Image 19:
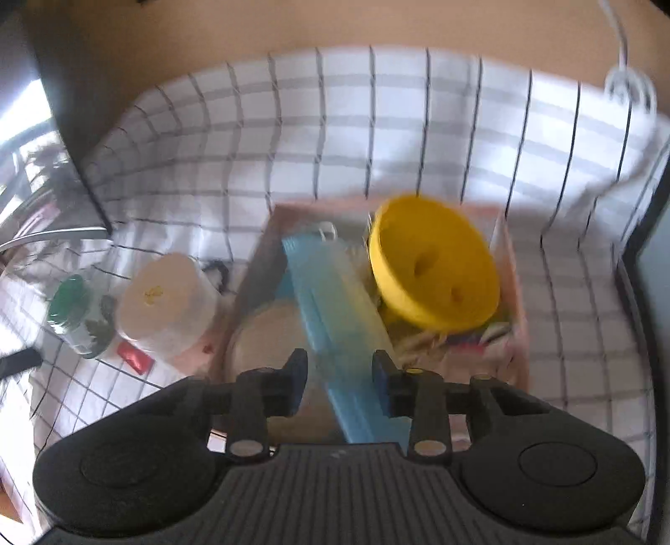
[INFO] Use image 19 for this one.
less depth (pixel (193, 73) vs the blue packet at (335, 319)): The blue packet at (335, 319).
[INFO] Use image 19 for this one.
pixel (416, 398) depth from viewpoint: 7.5 centimeters.
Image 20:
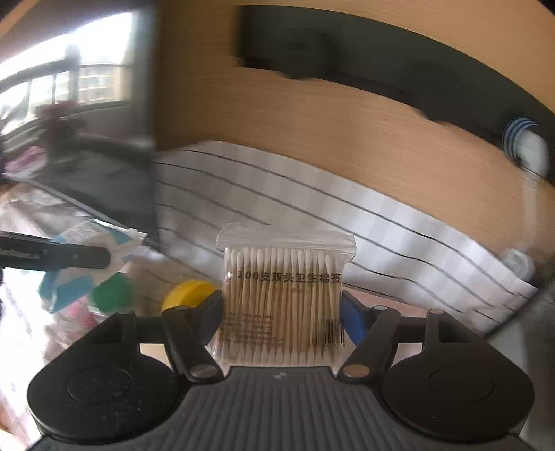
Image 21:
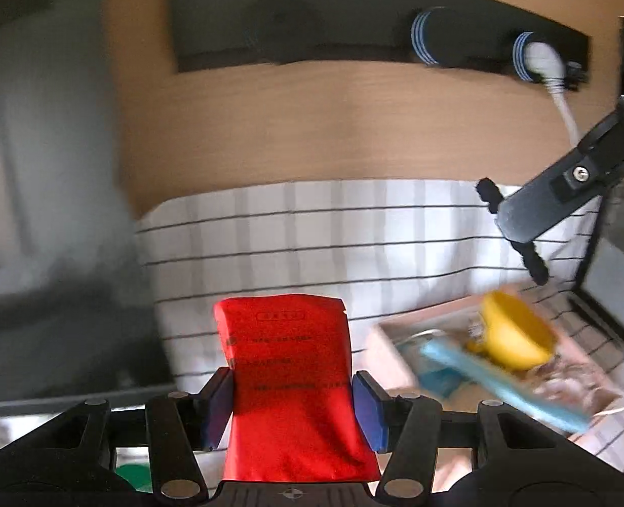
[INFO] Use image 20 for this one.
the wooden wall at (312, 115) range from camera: 28.6 centimeters.
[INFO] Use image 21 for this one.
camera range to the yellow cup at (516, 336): 31.4 centimeters.
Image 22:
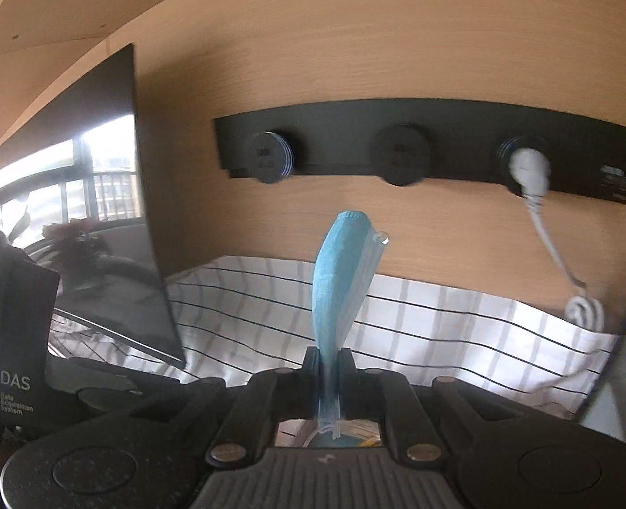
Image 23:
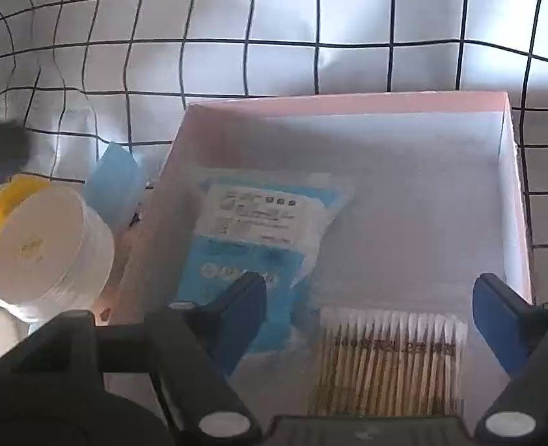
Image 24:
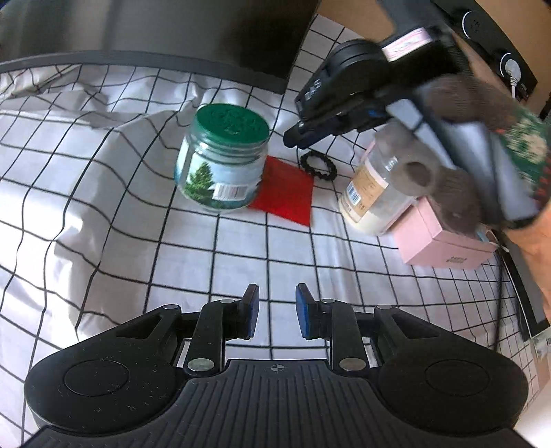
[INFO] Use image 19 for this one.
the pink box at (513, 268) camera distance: 18.5 centimeters.
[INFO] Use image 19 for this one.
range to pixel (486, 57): 18.8 centimeters.
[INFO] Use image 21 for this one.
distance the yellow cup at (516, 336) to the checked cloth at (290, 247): 23.3 centimeters.
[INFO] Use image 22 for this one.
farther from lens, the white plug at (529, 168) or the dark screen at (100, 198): The dark screen.
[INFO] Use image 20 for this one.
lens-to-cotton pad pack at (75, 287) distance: 16.8 centimeters.
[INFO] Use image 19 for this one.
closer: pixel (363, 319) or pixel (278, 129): Pixel (363, 319).
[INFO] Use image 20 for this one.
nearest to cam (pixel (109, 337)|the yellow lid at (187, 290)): Pixel (109, 337).
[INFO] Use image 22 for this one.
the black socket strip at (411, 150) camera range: 29.2 centimeters.
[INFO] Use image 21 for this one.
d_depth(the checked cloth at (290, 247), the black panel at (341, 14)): 10.1 centimeters.
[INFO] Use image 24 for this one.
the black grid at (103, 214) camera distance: 16.9 centimeters.
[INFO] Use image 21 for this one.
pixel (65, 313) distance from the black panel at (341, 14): 30.3 centimeters.
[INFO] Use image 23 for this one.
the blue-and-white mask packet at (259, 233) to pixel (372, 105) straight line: 9.3 centimeters.
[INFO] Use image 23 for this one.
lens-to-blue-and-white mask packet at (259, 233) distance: 26.2 centimeters.
